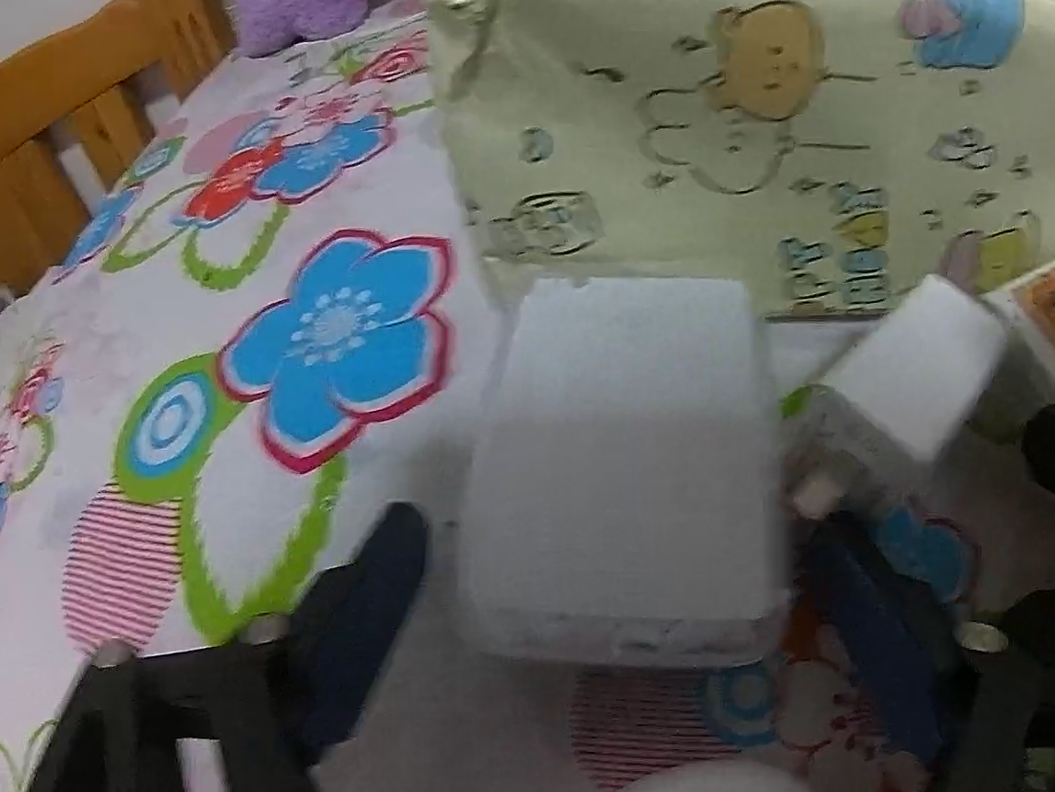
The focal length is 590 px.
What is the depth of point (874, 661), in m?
0.078
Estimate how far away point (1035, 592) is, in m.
0.102
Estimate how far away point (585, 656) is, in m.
0.086
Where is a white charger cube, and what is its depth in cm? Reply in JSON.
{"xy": [622, 521], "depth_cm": 9.5}
